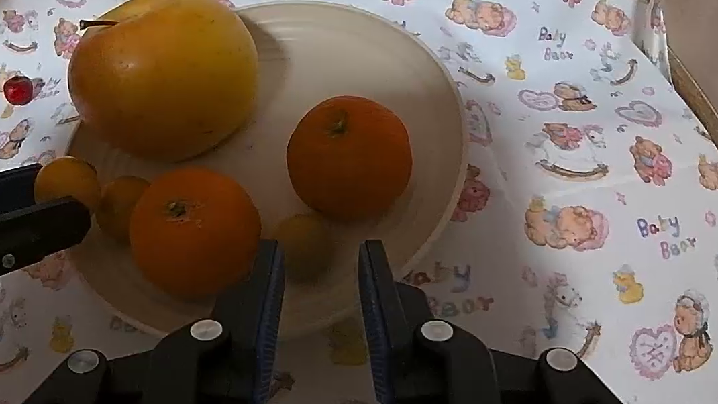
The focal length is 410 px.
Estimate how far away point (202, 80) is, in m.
0.16
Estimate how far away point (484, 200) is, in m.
0.17
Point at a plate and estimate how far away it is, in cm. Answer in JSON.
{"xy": [319, 51], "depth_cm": 23.1}
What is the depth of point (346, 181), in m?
0.15
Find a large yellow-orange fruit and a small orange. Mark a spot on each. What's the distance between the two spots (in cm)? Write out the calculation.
Large yellow-orange fruit: at (166, 82), depth ≈ 15.2 cm
Small orange: at (349, 151), depth ≈ 14.8 cm
Offset across the image ≈ 7.5 cm
Depth offset = 15.2 - 14.8 = 0.4 cm
Straight-line distance = sqrt(offset across the image^2 + depth offset^2) = sqrt(7.5^2 + 0.4^2) = 7.5 cm
